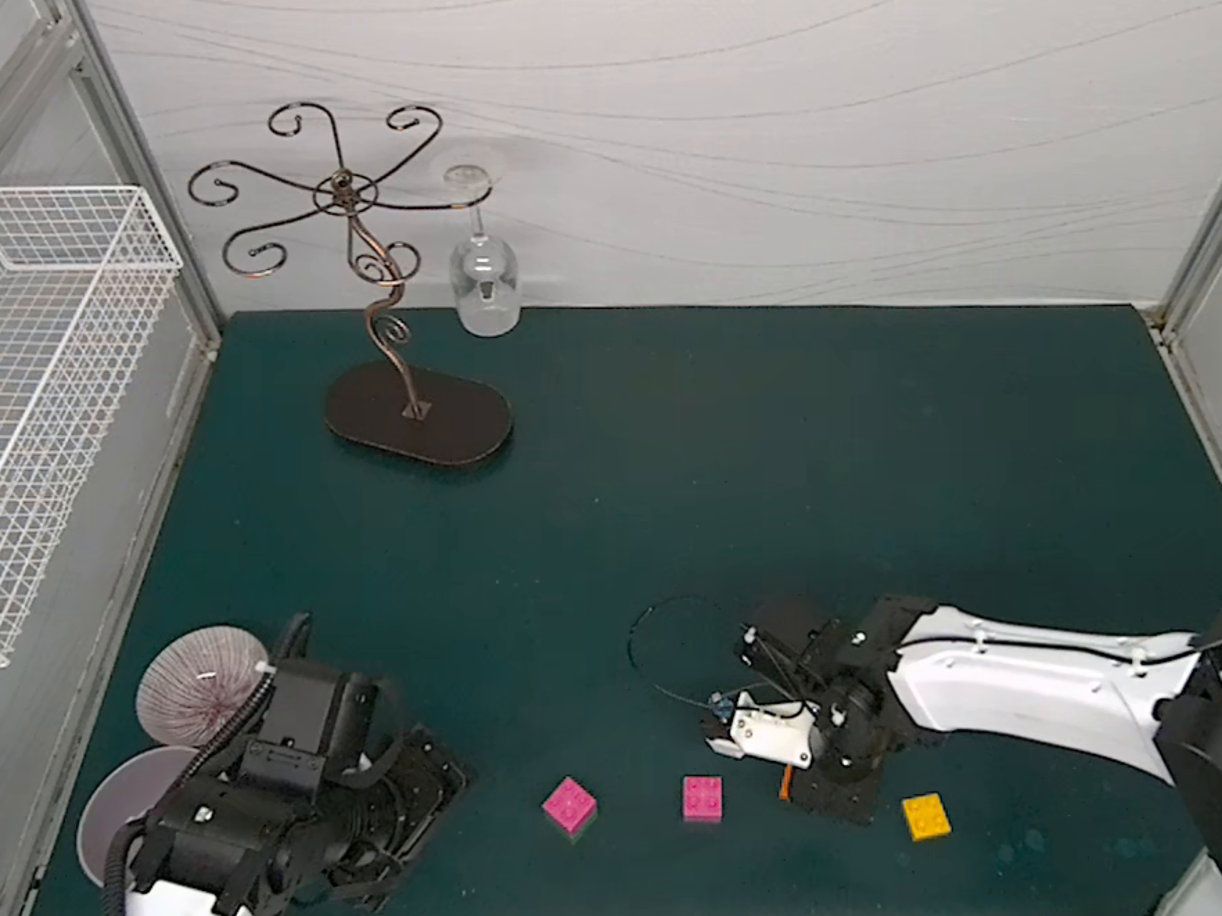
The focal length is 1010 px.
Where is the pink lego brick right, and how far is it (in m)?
(701, 797), 0.853 m
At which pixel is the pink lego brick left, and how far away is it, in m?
(571, 807), 0.825 m
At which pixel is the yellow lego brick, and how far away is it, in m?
(926, 814), 0.856 m
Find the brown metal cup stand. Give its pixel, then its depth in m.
(395, 409), 1.116 m
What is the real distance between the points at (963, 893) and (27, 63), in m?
1.065
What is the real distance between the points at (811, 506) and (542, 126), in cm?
50.0
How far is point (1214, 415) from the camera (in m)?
1.211
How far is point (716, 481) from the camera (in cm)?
109.5
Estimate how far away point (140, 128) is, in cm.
105.6
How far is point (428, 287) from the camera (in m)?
0.976
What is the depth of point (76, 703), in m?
0.973
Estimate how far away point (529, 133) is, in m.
1.107
